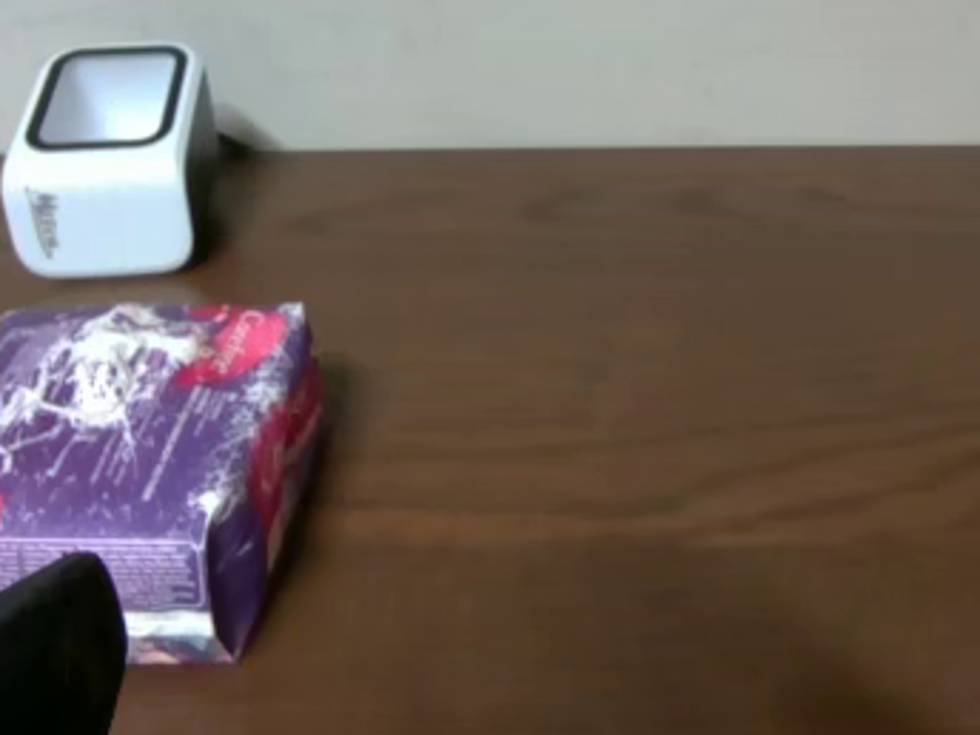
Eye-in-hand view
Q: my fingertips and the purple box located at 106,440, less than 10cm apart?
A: no
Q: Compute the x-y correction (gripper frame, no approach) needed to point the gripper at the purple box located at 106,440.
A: left: 13.8cm, then down: 8.4cm
